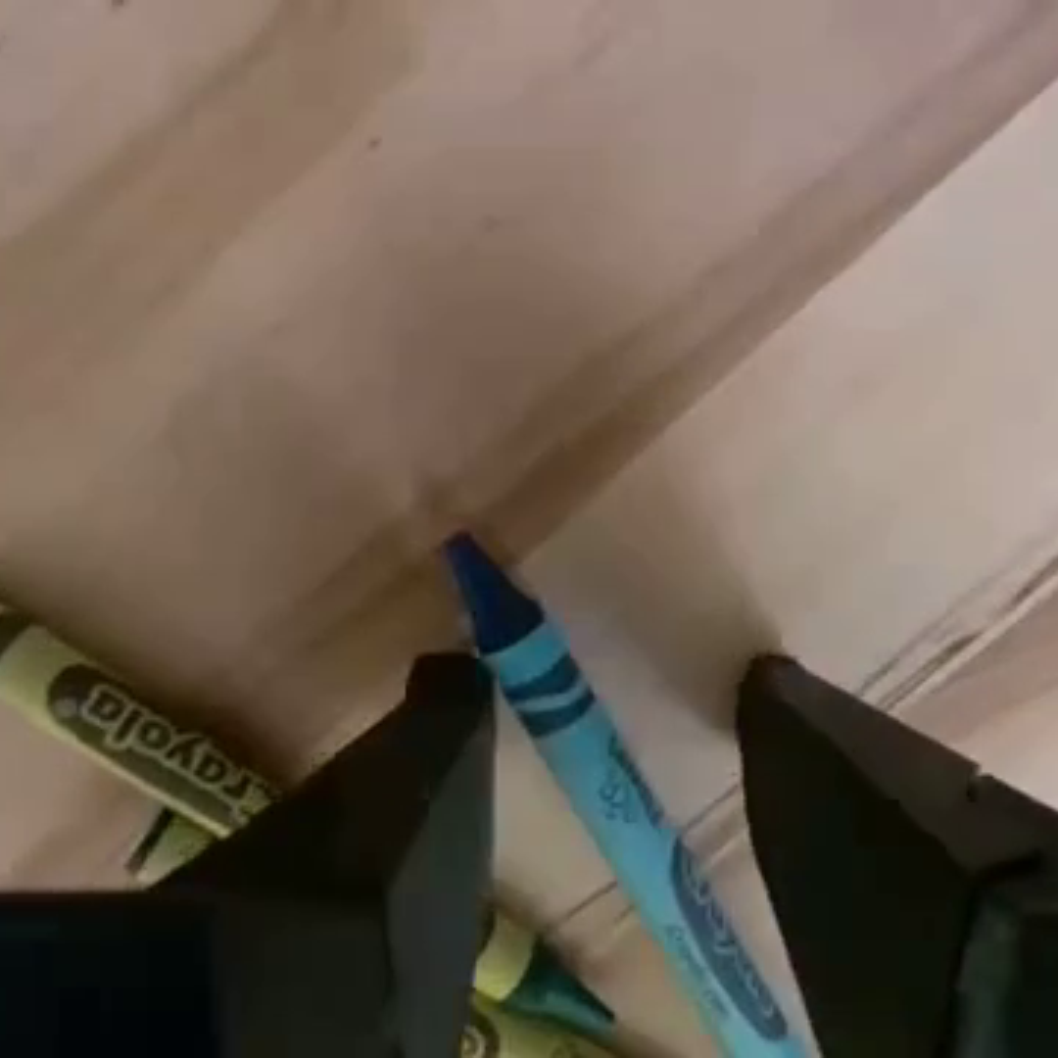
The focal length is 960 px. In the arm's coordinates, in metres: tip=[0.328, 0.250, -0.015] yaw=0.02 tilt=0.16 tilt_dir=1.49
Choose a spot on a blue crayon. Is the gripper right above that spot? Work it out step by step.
Blue crayon: pixel (598, 774)
Going straight down, the gripper lands at: (632, 692)
Error right in the image ≈ -0.004 m
Error up in the image ≈ -0.005 m
Image right, in the arm's axes = (cos(yaw), sin(yaw)) = (cos(0.02), sin(0.02)) = (1.000, 0.020)
Image up, in the arm's axes = (-sin(yaw), cos(yaw)) = (-0.020, 1.000)
Move = error right * image right + error up * image up = -0.004 * (1.000, 0.020) + (-0.005) * (-0.020, 1.000) = (-0.004, -0.005) m
Target = tip + move = (0.328, 0.250) + (-0.004, -0.005) = (0.324, 0.245) m
Length of the move = sqrt((-0.004)^2 + (-0.005)^2) = 0.006 m
Lined up (within 0.02 m)? 0.006 < 0.02, so yes
